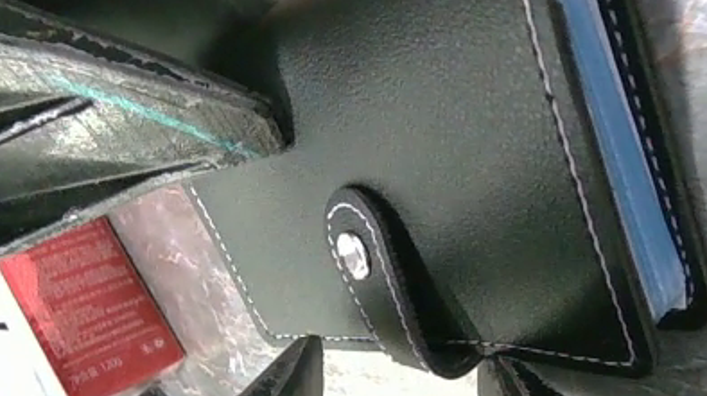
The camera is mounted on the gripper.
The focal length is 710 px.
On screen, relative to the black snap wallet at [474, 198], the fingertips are lower.
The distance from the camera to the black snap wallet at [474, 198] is 11.1 cm.
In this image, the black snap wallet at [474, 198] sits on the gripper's right.
